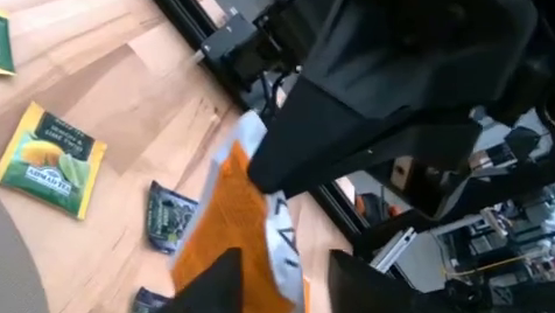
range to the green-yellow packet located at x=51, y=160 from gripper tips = 24.4cm
